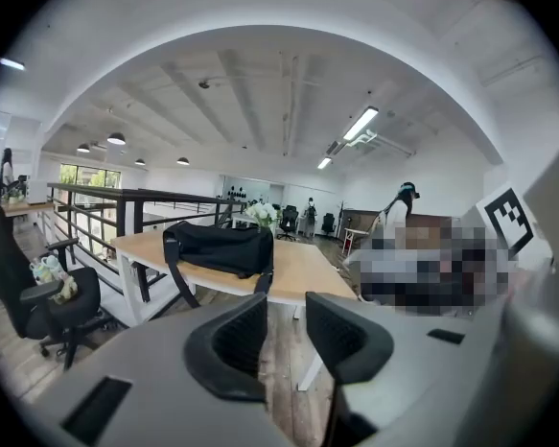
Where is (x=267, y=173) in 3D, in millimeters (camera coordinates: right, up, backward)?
(-464, 2005, -5566)

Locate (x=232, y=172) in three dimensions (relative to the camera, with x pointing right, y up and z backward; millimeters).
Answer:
(-1894, 2063, -5508)

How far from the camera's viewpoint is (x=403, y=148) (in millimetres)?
2275

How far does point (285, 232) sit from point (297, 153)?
3210 millimetres

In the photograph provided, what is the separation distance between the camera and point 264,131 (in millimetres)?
4300

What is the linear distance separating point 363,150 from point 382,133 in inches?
42.75

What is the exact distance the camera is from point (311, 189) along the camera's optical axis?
18.077 ft

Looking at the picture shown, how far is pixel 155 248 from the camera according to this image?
1.950 ft

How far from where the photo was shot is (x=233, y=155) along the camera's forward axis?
5.459 meters

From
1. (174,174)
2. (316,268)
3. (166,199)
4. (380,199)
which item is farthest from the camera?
(174,174)

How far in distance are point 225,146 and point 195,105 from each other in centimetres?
236.9

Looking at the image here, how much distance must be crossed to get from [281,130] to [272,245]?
4.553m

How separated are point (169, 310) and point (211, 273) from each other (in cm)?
106.2

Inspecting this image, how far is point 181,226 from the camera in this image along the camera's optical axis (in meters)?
0.526

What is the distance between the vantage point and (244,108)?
3.094 metres

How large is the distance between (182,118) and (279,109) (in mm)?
3212

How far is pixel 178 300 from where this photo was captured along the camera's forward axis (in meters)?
1.154

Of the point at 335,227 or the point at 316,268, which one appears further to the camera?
the point at 335,227

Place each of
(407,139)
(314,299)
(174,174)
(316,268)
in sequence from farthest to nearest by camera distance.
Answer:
(174,174) → (407,139) → (316,268) → (314,299)

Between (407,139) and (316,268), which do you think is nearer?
(316,268)

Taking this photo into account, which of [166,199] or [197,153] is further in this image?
[197,153]

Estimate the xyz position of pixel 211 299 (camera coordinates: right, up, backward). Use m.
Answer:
(-0.711, -0.791, -1.329)

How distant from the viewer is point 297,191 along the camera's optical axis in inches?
218.22
